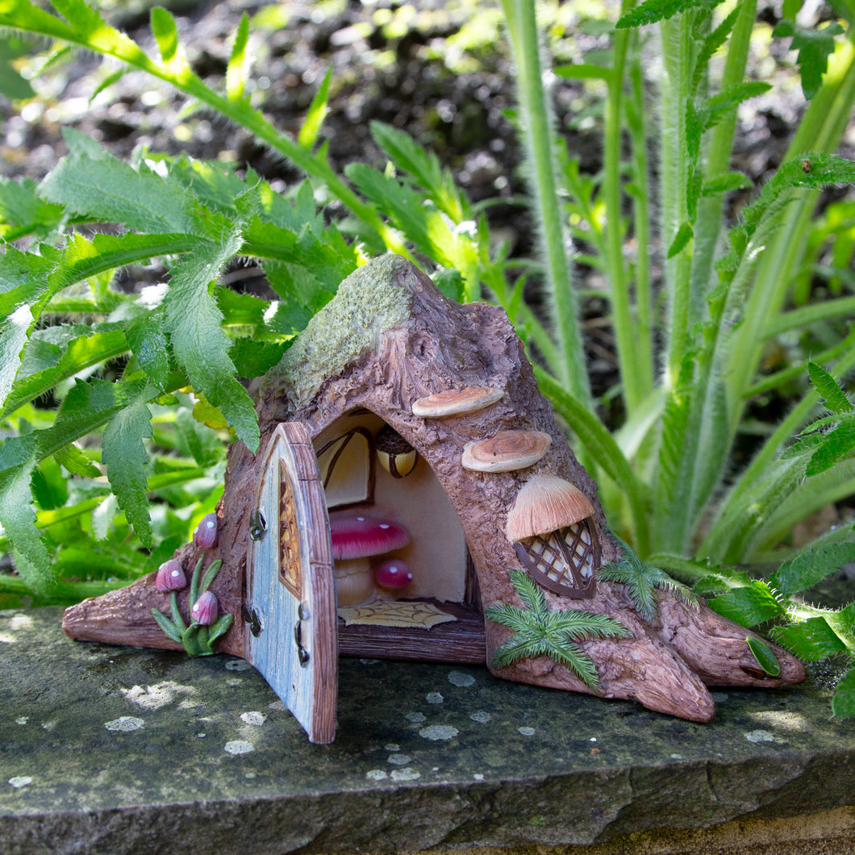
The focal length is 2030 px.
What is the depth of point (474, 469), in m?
0.600
